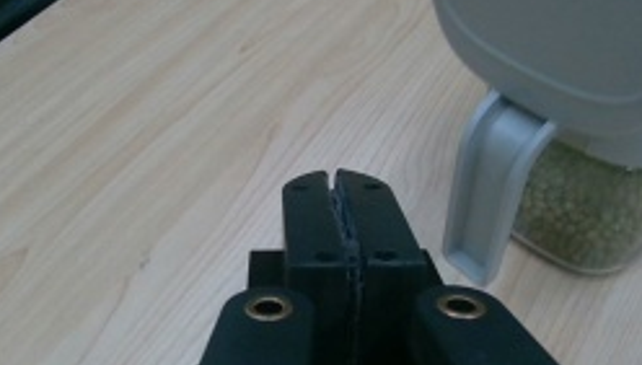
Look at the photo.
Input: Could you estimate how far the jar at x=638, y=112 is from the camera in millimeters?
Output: ~142 mm
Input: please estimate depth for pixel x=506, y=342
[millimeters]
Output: ~70 mm
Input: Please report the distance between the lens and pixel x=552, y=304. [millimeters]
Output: ~228 mm
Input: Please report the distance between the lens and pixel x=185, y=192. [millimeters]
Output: ~297 mm
